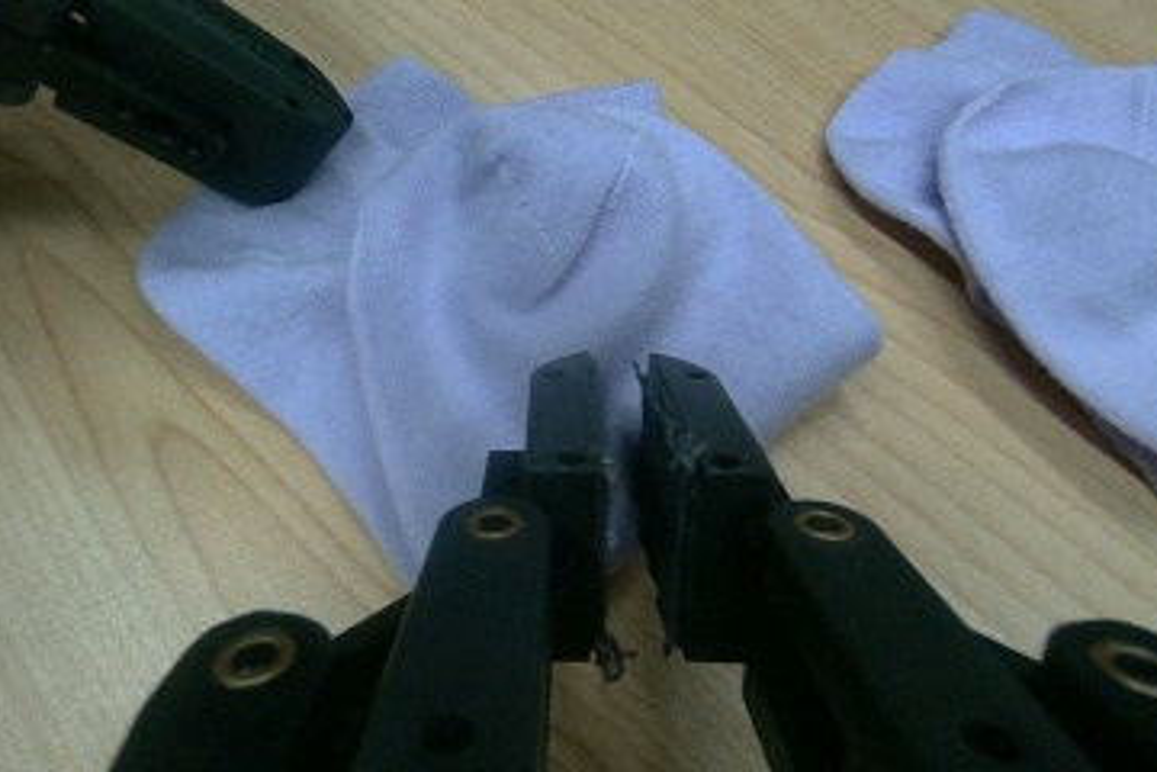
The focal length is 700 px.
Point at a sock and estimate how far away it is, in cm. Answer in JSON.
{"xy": [380, 297], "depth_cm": 10.1}
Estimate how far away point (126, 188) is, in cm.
13.8
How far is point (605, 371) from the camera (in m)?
0.099
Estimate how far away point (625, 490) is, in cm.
9.1
